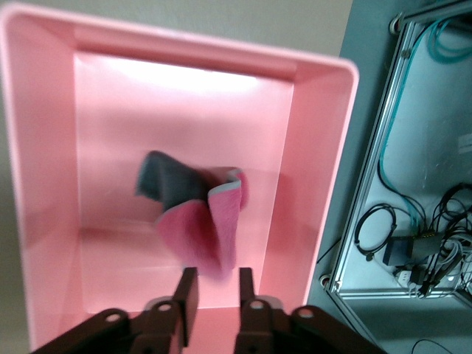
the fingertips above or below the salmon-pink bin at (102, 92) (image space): below
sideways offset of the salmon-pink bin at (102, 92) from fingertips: 11.9 cm left
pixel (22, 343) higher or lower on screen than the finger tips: lower
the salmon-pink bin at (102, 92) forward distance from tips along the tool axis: 12.6 cm
